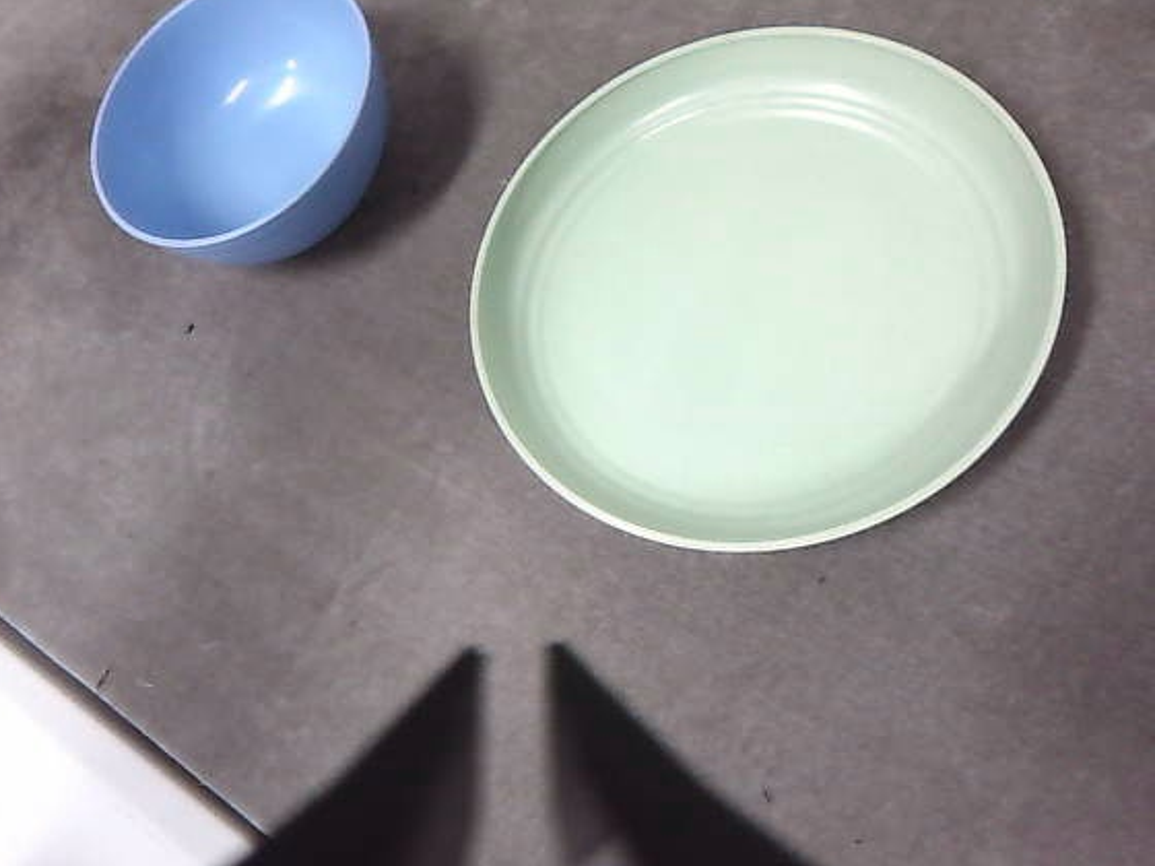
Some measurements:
- Could you tell me whether the plate near (768, 287) would fit into a gap 9cm wide?
- nope
- Please report the distance between the lens and the bowl near (238, 116). I need it in centimetres. A rough figure will do. Answer in a sentence.
- In camera coordinates, the bowl near (238, 116) has a depth of 45cm.
- Camera-to-plate near (768, 287) range in centimetres? A rough figure will do. Tell me briefly.
- The plate near (768, 287) appears at a camera distance of 35cm.
